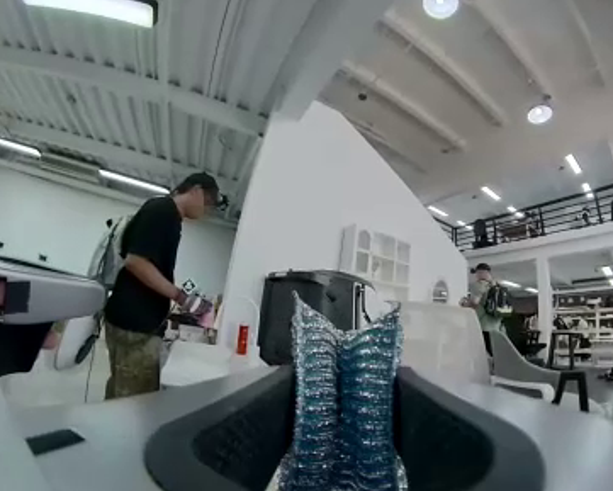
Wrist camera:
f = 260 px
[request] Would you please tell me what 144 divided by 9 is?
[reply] 16
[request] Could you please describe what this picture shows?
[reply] A wide-angle view past a gripper with shiny, ribbed blue fingers shows two people in caps standing in a large white room with bright ceiling lights.
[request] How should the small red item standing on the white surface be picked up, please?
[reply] Gently, from the sides, keeping it upright.
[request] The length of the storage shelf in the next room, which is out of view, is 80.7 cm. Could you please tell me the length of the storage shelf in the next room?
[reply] 80.7 cm
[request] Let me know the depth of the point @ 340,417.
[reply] roughly 8 cm
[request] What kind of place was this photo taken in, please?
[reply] It is a spacious indoor workspace with an upper level behind a railing.
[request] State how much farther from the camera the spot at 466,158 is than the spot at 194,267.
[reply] roughly 161 cm
